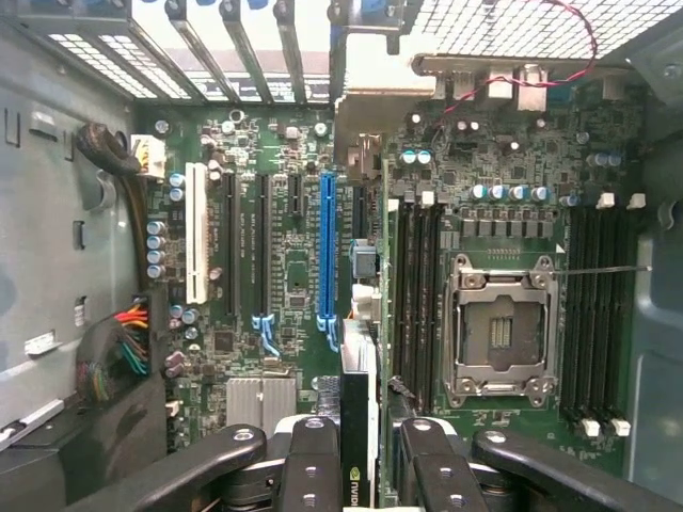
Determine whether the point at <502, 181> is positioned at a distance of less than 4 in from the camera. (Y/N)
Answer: N
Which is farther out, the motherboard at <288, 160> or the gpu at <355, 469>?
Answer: The motherboard is more distant.
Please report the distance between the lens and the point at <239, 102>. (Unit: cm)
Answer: Its depth is about 26.2 cm.
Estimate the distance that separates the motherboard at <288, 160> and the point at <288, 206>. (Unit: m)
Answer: Approximately 0.031 m.
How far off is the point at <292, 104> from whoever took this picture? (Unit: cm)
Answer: Approximately 26.1 cm.
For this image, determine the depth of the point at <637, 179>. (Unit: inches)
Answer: It's roughly 10.7 in from the lens.
